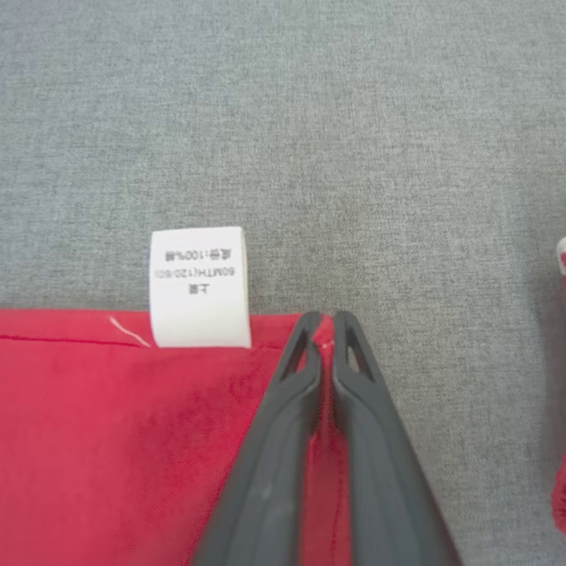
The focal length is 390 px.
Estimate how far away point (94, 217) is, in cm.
13.4
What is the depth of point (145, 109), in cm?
14.8
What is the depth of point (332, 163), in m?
0.143
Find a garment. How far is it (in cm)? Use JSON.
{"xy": [42, 435], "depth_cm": 11.7}
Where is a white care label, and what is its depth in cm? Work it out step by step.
Pixel: (199, 288)
Edge pixels: (197, 229), (201, 346)
Size in the image = √((201 - 197)² + (346 - 229)²) = 117 px
Real size ≈ 3.3 cm
Depth = focal length × real size / size in the image = 390 × 3.3 / 117 = 11.0 cm
